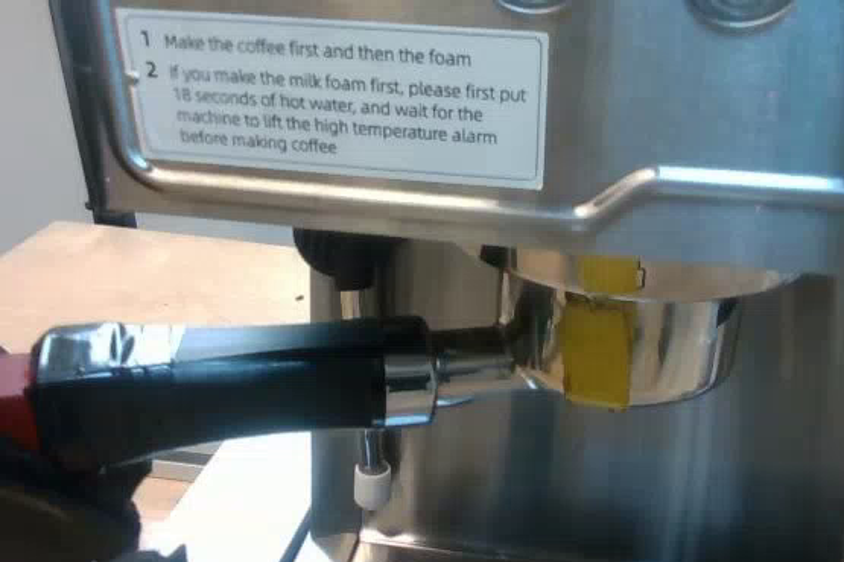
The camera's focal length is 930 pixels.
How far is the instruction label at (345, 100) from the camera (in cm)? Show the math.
True size ≈ 7.1 cm
Endpoints: (128, 87), (544, 112)
Size in the image = √((544 - 128)² + (112 - 87)²) = 417 px
Depth = focal length × true size / size in the image = 930 × 7.1 / 417 = 15.8 cm
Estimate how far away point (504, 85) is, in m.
0.148
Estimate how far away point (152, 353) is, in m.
0.212
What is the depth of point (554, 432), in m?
0.321
